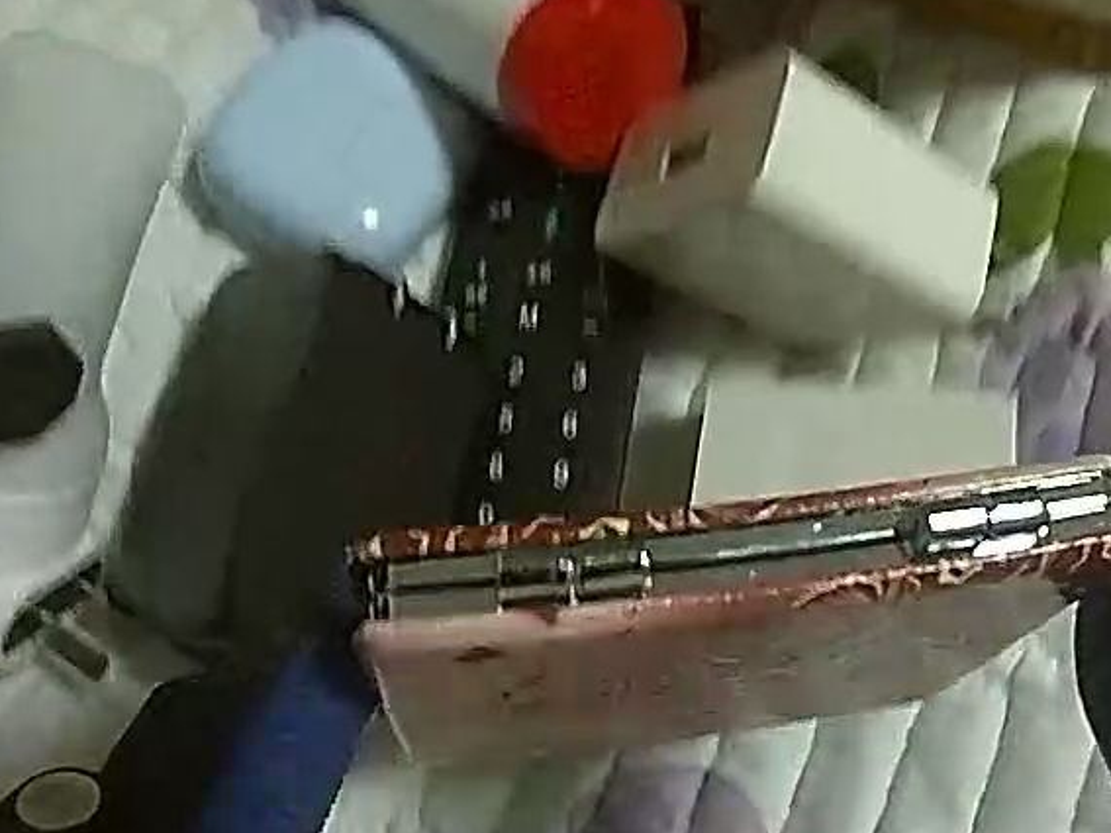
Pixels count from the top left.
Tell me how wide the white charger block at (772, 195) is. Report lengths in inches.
It's about 2.5 inches across.

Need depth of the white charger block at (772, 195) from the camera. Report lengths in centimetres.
Roughly 17.9 centimetres from the viewpoint.

